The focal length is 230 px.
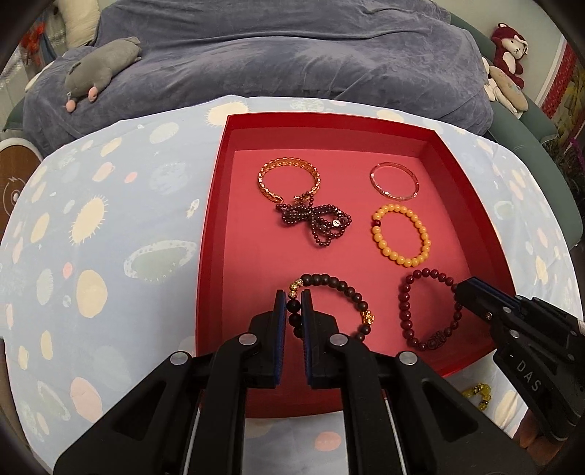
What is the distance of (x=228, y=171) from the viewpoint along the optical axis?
0.20 meters

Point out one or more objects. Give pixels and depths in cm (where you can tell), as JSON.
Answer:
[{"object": "grey plush toy", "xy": [102, 69]}, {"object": "black-and-gold bead bracelet", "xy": [344, 288]}, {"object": "blue-covered sofa", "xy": [293, 54], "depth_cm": 56.4}, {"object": "thin rose bangle", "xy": [393, 178]}, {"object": "yellow bead bracelet", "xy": [421, 238]}, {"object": "dark red bead bracelet", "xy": [405, 311]}]

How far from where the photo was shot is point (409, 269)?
17.6 centimetres

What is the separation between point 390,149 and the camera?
24.1 cm

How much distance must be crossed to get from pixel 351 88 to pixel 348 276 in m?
0.71

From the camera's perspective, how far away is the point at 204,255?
0.12 meters

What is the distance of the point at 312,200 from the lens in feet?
0.62

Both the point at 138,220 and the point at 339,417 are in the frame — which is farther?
the point at 138,220

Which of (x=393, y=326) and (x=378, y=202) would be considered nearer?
(x=393, y=326)

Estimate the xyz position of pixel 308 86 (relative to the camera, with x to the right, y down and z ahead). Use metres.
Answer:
(0.049, -0.487, 0.607)

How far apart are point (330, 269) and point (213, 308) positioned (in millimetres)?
92

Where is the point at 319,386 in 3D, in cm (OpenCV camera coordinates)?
(0.9, 4.9, 6.2)

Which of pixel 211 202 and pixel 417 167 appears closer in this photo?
pixel 211 202

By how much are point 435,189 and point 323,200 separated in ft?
0.48

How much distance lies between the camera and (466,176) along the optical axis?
0.17 metres

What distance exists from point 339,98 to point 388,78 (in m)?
0.21

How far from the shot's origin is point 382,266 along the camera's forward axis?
176mm

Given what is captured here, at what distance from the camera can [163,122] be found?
265 mm
